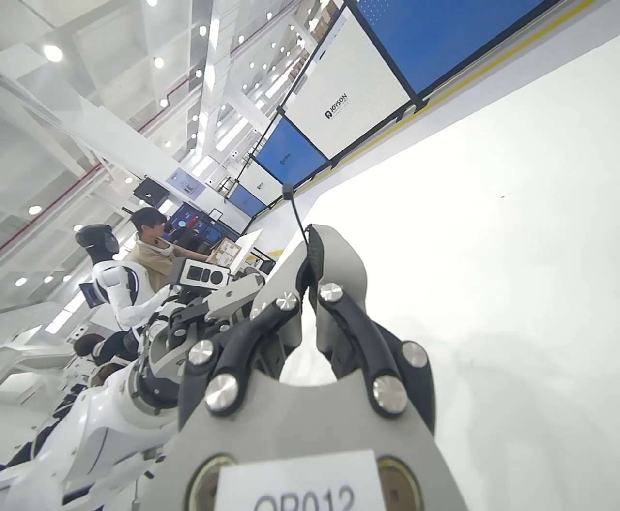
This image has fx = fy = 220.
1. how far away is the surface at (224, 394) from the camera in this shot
roughly 0.2 ft
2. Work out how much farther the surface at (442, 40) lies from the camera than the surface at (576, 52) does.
roughly 1.5 ft
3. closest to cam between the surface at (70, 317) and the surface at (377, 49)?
the surface at (377, 49)
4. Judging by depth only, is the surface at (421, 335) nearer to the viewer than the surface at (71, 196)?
yep
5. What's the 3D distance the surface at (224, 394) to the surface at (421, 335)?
roughly 0.7 ft
